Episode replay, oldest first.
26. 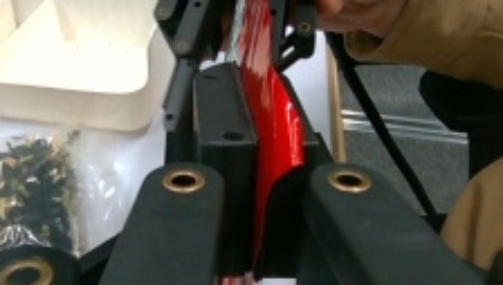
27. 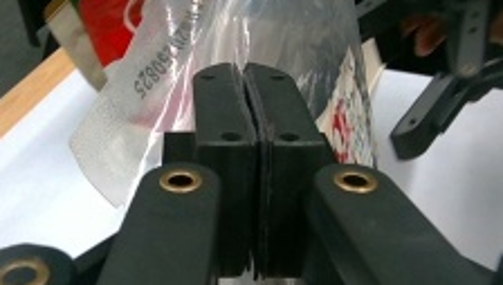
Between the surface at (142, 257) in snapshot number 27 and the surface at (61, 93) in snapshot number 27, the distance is five hundred forty-three millimetres.
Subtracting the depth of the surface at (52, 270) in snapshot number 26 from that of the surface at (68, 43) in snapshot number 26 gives four hundred forty millimetres.
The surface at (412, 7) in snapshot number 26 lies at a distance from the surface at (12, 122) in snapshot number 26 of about three hundred forty-four millimetres.
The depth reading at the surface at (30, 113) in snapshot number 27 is five hundred twenty-nine millimetres.
